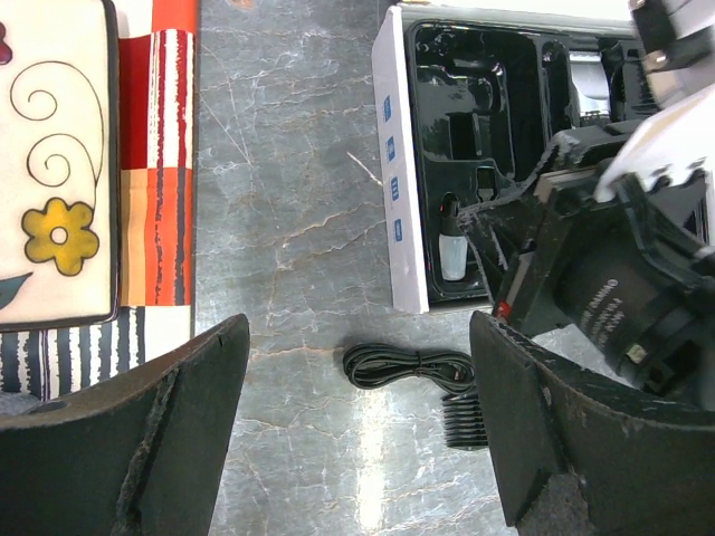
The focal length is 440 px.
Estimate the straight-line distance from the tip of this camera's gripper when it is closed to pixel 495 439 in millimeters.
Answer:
56

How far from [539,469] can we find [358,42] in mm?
337

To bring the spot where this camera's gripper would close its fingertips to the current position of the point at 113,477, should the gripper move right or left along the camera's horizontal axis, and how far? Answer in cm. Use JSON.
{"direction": "left", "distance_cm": 3.8}

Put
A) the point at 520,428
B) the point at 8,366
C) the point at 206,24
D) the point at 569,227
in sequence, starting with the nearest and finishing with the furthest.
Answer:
the point at 520,428 < the point at 569,227 < the point at 8,366 < the point at 206,24

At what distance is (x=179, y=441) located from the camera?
93 mm

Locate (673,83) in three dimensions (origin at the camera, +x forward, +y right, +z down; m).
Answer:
(0.134, 0.096, -0.058)

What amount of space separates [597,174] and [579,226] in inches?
0.76

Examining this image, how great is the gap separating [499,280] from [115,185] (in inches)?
9.58

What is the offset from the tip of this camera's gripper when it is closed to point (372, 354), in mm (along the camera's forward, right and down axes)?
(169, 8, 43)

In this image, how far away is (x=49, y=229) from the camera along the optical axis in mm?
272

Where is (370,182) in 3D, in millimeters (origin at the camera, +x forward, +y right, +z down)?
(343, 5, -68)

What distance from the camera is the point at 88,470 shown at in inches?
2.44

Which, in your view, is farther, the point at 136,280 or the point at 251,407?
the point at 251,407

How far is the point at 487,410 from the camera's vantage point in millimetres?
128

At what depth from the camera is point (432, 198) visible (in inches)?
11.70

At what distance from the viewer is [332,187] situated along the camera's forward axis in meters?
0.34

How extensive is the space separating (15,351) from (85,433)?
27.9cm

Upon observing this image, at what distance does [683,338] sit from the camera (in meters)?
0.14

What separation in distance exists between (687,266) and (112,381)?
0.18m

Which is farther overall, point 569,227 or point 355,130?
point 355,130

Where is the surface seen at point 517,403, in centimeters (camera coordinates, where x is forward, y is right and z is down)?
(10.4, 3.7, 3.2)

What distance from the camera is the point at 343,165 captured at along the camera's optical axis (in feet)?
1.11

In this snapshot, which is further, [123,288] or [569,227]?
[123,288]

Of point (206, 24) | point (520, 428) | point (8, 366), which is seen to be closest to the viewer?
point (520, 428)

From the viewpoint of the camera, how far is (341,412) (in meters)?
0.33

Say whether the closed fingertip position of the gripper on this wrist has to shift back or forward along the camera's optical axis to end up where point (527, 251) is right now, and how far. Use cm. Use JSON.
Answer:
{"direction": "forward", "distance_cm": 4.6}
